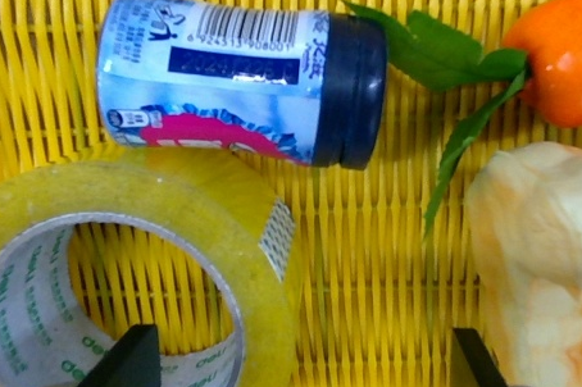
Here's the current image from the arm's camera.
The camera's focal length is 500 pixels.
Question: Viewing this photo upside down, on which side of the tape does the blue-labelled bottle at (244,78) appear: left or right?
A) left
B) right
Answer: A

Question: A robot ignoring depth compares the image sizes of the blue-labelled bottle at (244,78) and the tape. Would it overestimate or underestimate the true size of the blue-labelled bottle at (244,78) relative to the tape?
A) underestimate
B) overestimate
Answer: B

Question: Which would survive longer if the image were gradually cropped from the right: the tape or the blue-labelled bottle at (244,78)?
A) the blue-labelled bottle
B) the tape
Answer: B

Question: Taking image rows numbered from the top, is the row of the blue-labelled bottle at (244,78) minus the row of the tape negative or positive?
A) negative
B) positive
Answer: A

